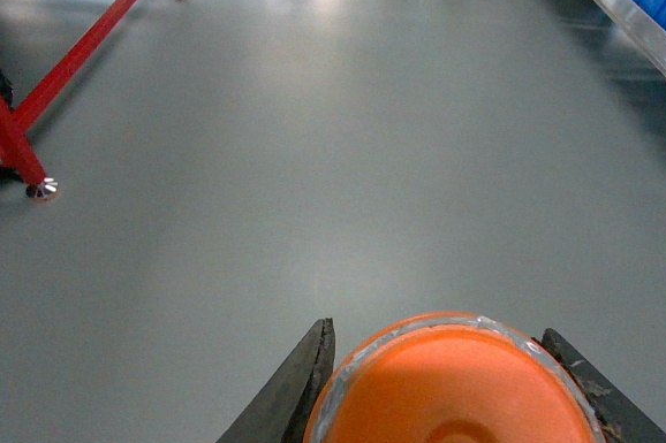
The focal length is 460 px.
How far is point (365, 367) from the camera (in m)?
0.07
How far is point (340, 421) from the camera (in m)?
0.07
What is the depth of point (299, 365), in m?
0.08
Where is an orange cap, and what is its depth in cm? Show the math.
Location: (446, 392)
Endpoints: (322, 393), (581, 393)
Apparent span = 581 - 322 = 259 px
Real span ≈ 3.9 cm
Distance = focal length * real span / apparent span = 460 * 3.9 / 259 = 6.9 cm
